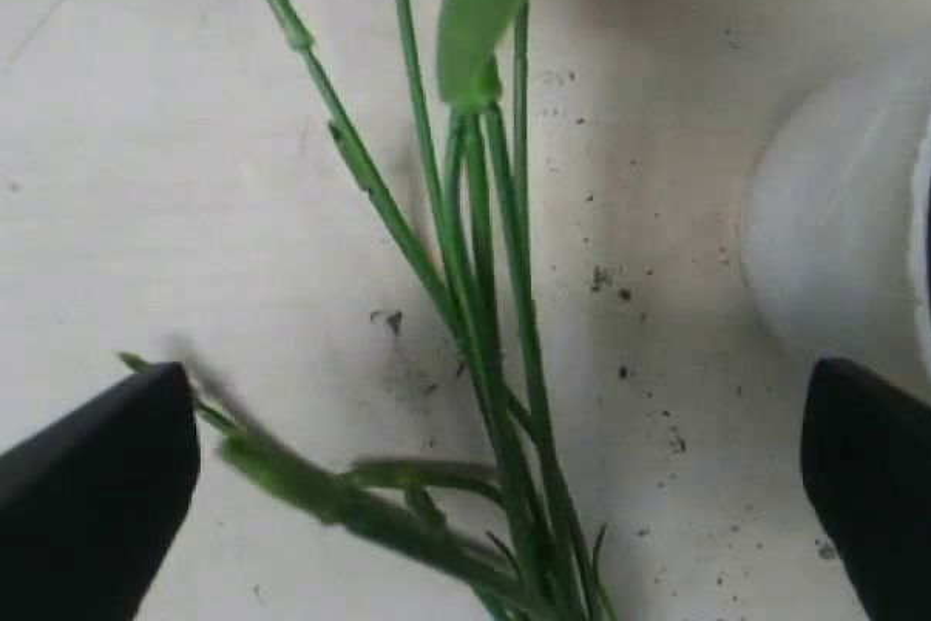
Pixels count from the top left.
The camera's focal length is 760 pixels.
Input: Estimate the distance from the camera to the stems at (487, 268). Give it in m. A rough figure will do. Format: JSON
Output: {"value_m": 0.18}
